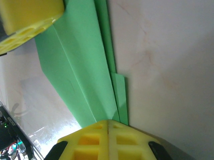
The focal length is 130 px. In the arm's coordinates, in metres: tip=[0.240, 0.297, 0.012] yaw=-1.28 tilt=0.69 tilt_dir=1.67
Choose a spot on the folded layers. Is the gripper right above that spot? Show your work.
Folded layers: pixel (83, 70)
Where the gripper would land: (109, 125)
Offset right in the image ≈ -0.023 m
Offset up in the image ≈ 0.038 m
Image right, in the arm's axes = (cos(yaw), sin(yaw)) = (cos(-1.28), sin(-1.28)) = (0.287, -0.958)
Image up, in the arm's axes = (-sin(yaw), cos(yaw)) = (0.958, 0.287)
Move = offset right × image right + offset up × image up = -0.023 × (0.287, -0.958) + 0.038 × (0.958, 0.287) = (0.030, 0.033) m
Target = tip + move = (0.240, 0.297) + (0.030, 0.033) = (0.270, 0.330) m
Length of the move = √(0.030² + 0.033²) = 0.045 m
Lined up (within 0.02 m)? 0.045 ≥ 0.02, so no
